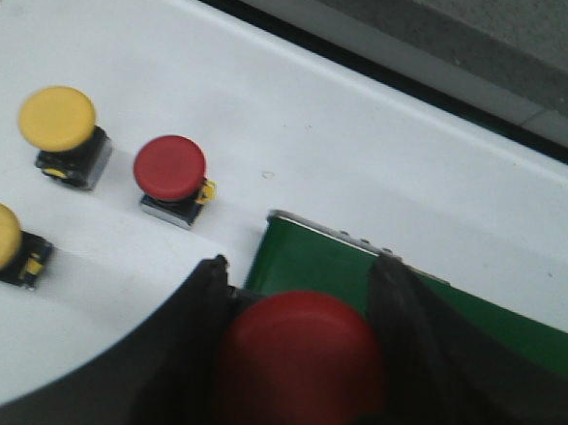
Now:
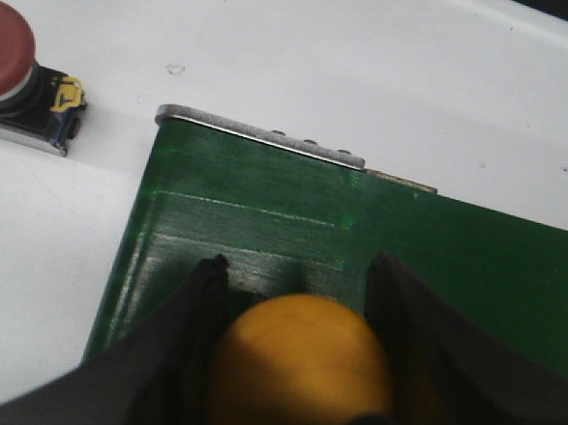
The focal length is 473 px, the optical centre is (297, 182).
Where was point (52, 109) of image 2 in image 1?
[196, 201]
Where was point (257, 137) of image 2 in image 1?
[332, 237]
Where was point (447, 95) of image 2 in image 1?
[462, 209]
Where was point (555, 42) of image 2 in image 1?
[548, 176]
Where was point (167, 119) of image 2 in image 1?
[274, 218]
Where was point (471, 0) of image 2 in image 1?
[484, 140]
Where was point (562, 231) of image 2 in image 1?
[536, 323]
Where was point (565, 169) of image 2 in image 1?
[550, 275]
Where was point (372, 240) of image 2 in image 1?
hidden
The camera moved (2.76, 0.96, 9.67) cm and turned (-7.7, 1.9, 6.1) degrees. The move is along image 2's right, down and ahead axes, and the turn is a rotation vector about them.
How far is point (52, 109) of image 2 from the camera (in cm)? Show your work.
Match in image 1: (196, 201)
Lens distortion: small
Corrected for the turn = (196, 201) rotated by (7.7, -1.9, -6.1) degrees = (178, 149)
Shift in x = 178 − 52 = 126 px
Pixels from centre = 178 − 297 = -119 px
Depth = (focal length × move right − pixels from centre × move ahead) / shift = (473 × 2.76 − (-119) × 9.67) / 126 = (1305.48 − (-1150.73)) / 126 = 2456.21 / 126 = 19.5 cm
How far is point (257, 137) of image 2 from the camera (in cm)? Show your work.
Match in image 1: (332, 237)
Lens distortion: small
Corrected for the turn = (332, 237) rotated by (7.7, -1.9, -6.1) degrees = (318, 170)
Shift in x = 318 − 257 = 61 px
Pixels from centre = 318 − 297 = 21 px
Depth = (focal length × move right − pixels from centre × move ahead) / shift = (473 × 2.76 − 21 × 9.67) / 61 = (1305.48 − 203.07) / 61 = 1102.41 / 61 = 18.1 cm
